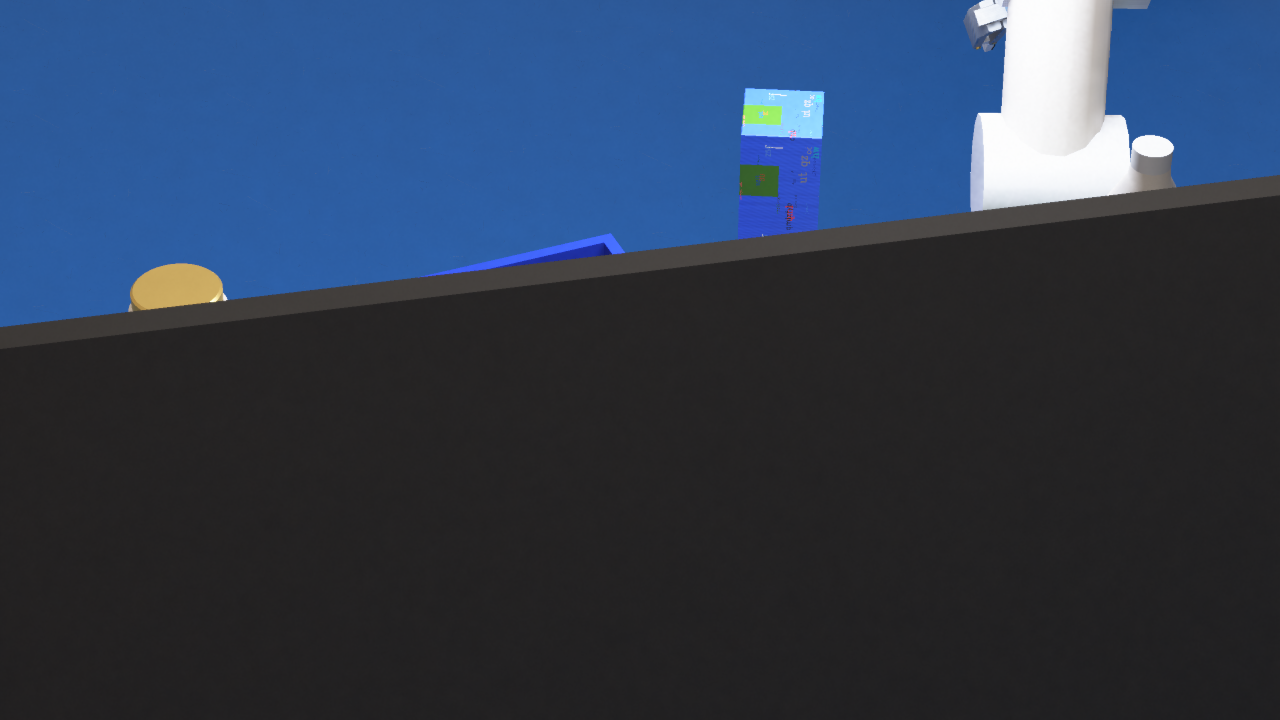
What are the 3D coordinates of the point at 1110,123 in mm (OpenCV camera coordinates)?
(379, -190, 2349)

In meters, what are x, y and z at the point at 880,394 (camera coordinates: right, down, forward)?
(0.139, 0.020, 1.685)

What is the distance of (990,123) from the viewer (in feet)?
7.70

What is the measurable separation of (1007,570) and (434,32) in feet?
8.96

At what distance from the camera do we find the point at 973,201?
240.5 cm

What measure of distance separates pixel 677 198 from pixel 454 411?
7.958 ft

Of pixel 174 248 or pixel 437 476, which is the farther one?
pixel 174 248

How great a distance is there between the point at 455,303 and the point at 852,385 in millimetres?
246

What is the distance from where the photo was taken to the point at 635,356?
163.0 cm

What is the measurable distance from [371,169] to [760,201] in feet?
5.82

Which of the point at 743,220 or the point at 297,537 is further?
the point at 743,220

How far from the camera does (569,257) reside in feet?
7.80

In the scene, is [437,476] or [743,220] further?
[743,220]

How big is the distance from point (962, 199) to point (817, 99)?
5.487 feet

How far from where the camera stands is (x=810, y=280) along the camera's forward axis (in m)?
1.62

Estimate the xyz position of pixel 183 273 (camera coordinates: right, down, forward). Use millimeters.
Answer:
(-369, -70, 2359)

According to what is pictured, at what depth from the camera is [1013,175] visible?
232.6 cm

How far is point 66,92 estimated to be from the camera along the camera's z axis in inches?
167.27

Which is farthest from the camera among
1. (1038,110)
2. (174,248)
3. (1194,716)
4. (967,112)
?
(967,112)

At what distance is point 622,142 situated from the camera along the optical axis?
4.15m

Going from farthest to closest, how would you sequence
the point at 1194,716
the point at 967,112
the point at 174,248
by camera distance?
the point at 967,112 → the point at 174,248 → the point at 1194,716

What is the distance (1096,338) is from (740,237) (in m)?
0.74

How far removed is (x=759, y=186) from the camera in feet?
7.79
